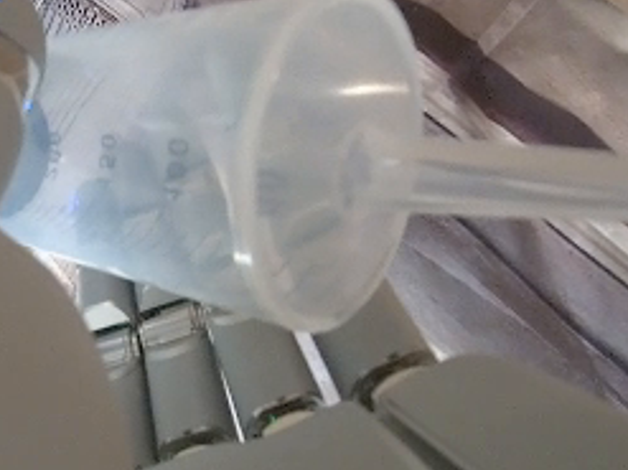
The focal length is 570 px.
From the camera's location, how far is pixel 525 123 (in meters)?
0.576

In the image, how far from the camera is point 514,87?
22.72 inches

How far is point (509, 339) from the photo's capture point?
1.892 ft

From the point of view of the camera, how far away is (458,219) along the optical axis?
0.576m

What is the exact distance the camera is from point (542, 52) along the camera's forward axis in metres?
0.577

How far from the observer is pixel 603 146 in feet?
1.874

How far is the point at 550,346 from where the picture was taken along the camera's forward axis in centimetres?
58.5
